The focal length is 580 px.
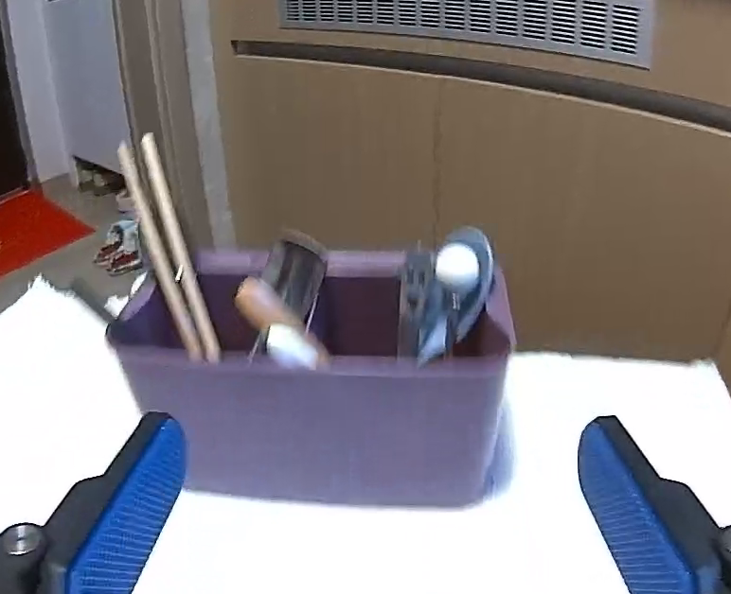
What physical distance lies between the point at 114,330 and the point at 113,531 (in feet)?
0.647

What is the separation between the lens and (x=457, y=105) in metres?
0.747

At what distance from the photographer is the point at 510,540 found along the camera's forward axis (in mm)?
275

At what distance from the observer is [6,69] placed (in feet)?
6.157

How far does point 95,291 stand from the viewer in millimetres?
1479

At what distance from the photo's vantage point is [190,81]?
1.016 meters

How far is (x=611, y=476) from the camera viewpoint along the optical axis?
9.6cm

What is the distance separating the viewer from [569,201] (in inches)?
27.78

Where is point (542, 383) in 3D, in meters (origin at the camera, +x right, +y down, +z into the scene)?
(0.116, 0.058, 0.372)

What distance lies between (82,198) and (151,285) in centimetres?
202.3

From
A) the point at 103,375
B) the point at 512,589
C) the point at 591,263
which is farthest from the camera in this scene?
the point at 591,263

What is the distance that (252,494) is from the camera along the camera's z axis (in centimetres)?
30.1

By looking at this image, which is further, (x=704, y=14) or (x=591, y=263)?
(x=591, y=263)

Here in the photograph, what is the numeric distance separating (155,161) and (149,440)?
8.96 inches

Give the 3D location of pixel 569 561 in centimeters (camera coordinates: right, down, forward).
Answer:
(10.1, 13.5, 26.1)

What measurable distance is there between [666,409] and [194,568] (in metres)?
0.298

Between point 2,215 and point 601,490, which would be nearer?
point 601,490

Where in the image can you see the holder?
(339, 413)
